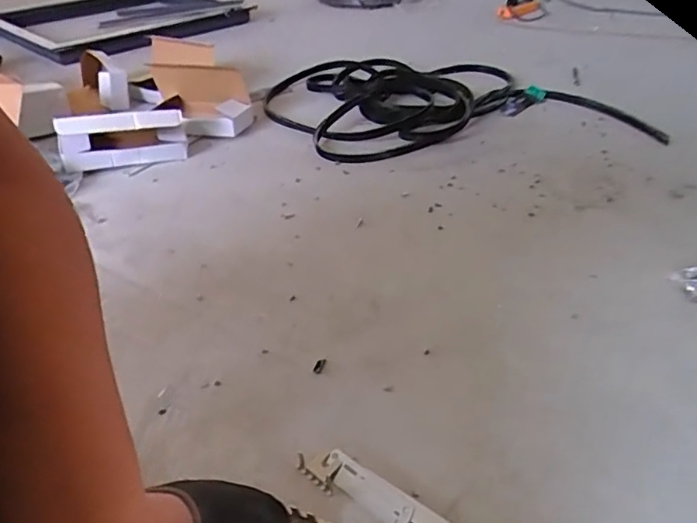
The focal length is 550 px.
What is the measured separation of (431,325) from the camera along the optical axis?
0.667 metres

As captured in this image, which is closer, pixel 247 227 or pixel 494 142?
pixel 247 227

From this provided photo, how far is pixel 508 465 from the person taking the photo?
51.6 centimetres

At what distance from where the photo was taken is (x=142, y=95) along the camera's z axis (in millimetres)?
1318

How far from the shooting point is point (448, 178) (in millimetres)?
990

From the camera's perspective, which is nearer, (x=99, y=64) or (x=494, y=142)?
(x=494, y=142)

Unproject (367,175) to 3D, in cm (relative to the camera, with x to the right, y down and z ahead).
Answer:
(3.5, -15.8, 102.1)

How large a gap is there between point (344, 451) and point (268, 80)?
1.506 meters

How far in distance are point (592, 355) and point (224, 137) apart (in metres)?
0.842

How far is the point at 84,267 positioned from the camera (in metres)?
0.268

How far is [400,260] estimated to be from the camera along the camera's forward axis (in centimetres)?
78.4

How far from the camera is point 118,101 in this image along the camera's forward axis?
52.23 inches

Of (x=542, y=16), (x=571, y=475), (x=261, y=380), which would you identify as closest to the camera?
(x=571, y=475)

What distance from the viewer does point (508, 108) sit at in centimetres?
128.8

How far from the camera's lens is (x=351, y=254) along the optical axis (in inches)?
31.66

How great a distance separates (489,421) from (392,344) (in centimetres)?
14.1

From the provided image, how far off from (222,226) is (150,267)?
147mm

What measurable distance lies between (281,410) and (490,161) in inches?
26.96

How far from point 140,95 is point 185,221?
0.569 meters

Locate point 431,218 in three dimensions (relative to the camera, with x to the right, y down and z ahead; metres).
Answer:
(0.133, -0.069, 0.888)

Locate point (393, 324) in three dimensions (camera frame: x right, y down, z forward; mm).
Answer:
(55, 76, 667)

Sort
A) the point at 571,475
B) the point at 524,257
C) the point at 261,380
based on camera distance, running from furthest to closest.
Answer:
the point at 524,257
the point at 261,380
the point at 571,475

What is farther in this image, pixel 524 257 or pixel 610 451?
pixel 524 257
